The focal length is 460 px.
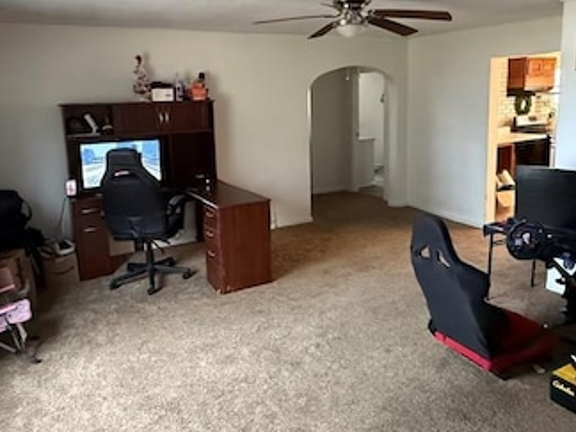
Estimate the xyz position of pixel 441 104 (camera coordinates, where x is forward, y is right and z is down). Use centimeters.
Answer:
(577, 197, -147)

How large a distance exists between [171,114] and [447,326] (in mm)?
3292

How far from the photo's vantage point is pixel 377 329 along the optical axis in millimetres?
3404

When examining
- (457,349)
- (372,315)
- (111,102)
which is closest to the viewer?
(457,349)

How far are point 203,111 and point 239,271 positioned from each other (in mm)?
1860

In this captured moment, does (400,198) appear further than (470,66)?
Yes

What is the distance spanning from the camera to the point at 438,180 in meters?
6.10

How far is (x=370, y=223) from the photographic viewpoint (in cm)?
598

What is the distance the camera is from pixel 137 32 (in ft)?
15.0

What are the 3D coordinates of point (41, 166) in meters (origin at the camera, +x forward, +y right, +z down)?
(4.52, -2.42, -0.52)

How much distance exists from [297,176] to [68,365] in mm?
3425

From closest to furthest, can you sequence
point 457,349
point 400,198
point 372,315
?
point 457,349, point 372,315, point 400,198

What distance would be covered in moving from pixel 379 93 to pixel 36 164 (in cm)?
574

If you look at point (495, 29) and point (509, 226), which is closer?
point (509, 226)

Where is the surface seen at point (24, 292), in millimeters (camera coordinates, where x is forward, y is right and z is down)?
(3384, -1885, 519)

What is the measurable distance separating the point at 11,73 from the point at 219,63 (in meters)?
2.02

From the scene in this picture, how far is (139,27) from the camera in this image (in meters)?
4.50

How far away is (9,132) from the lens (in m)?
4.32

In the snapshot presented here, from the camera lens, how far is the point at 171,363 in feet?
10.1

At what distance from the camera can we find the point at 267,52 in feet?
17.0

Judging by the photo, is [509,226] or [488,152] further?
[488,152]

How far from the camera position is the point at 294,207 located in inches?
232

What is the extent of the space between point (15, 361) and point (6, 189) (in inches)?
78.4
